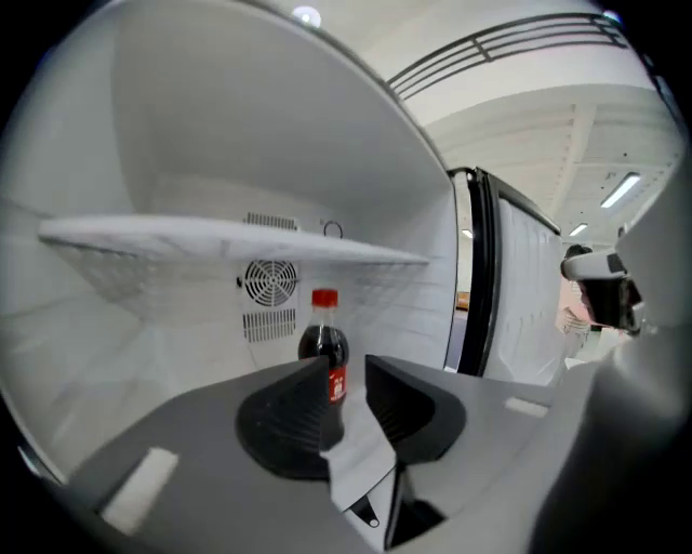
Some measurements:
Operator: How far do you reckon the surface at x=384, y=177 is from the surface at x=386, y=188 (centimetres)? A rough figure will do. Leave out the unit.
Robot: 3
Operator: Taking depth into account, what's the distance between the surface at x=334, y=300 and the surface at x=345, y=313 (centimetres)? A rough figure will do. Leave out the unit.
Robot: 18
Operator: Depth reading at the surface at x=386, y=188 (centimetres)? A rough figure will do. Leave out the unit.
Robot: 23
